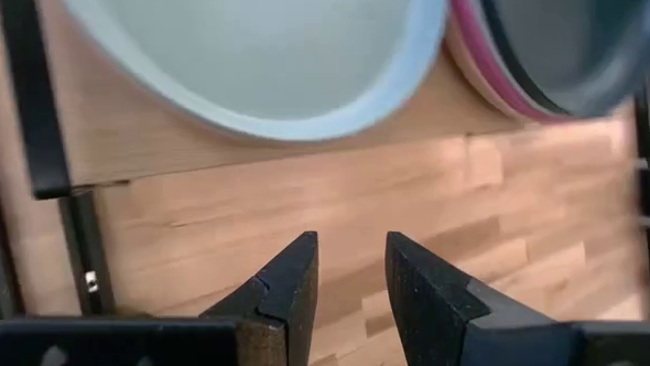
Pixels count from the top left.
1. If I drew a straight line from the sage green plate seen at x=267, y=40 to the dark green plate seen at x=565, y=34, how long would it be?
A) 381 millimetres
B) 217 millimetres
B) 217 millimetres
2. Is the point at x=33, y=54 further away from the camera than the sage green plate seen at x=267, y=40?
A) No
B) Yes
A) No
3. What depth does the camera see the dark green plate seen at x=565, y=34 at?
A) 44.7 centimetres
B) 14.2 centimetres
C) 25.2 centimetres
C) 25.2 centimetres
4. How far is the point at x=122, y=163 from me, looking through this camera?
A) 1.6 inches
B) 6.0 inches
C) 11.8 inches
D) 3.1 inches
B) 6.0 inches
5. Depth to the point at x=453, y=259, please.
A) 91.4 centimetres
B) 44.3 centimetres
B) 44.3 centimetres
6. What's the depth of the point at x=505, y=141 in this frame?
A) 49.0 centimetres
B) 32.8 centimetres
A) 49.0 centimetres
